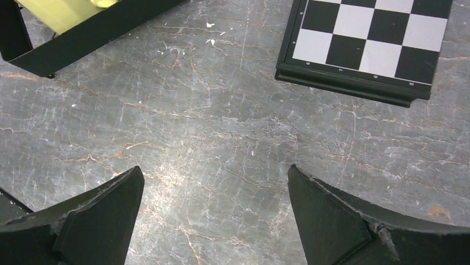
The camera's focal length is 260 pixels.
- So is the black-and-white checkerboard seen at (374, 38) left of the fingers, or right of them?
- Horizontally, the black-and-white checkerboard seen at (374, 38) is offset from the gripper to the right.
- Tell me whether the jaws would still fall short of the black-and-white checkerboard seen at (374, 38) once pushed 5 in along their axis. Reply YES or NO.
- YES
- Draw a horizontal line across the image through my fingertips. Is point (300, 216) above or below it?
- In the image, point (300, 216) is below the fingertips.
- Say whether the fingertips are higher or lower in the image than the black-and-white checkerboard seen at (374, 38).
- The fingertips are lower in the image.
